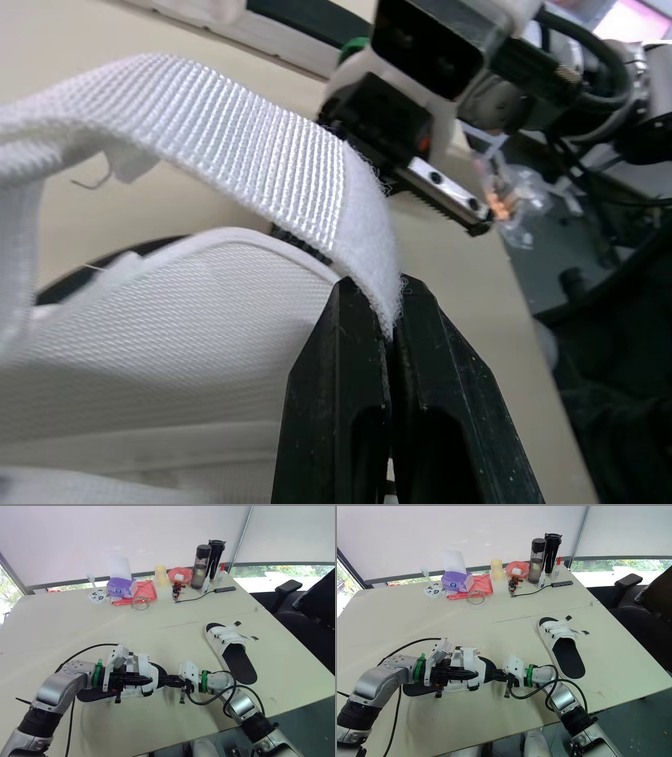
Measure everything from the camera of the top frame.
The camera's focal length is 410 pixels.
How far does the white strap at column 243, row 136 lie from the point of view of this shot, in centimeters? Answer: Its depth is about 7.2 cm.
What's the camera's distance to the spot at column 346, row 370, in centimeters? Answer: 6.1 cm.
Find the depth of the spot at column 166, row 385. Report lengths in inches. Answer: The camera is 4.0 in from the spot at column 166, row 385.
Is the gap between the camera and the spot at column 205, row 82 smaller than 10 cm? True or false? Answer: True
